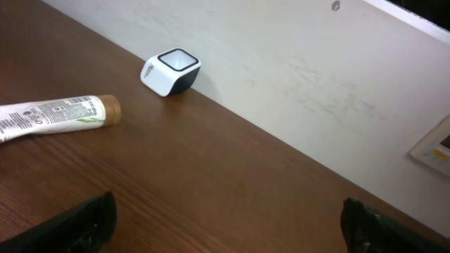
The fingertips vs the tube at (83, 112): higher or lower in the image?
Lower.
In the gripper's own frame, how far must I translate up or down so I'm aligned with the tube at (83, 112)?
3.9 centimeters down.
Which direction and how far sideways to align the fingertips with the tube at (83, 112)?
18.9 centimeters left.
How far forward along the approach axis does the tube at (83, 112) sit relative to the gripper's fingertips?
21.0 centimeters.
